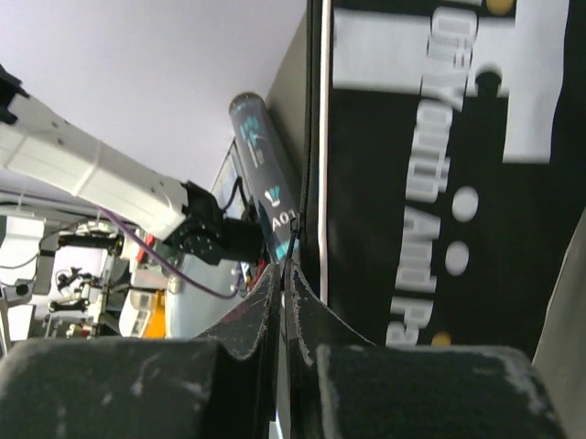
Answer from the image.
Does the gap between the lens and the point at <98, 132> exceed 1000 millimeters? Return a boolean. false
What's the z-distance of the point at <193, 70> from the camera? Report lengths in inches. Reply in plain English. The point at <193, 70> lies at roughly 25.4 inches from the camera.
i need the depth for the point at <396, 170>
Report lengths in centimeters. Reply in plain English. The point at <396, 170> has a depth from the camera of 16.0 centimeters.
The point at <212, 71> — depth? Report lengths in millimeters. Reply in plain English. The point at <212, 71> lies at roughly 655 millimeters from the camera.
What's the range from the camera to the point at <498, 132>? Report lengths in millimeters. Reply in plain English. The camera sees the point at <498, 132> at a depth of 171 millimeters.
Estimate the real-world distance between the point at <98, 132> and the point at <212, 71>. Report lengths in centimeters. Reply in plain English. Taking depth into account, the point at <98, 132> and the point at <212, 71> are 24.4 centimeters apart.
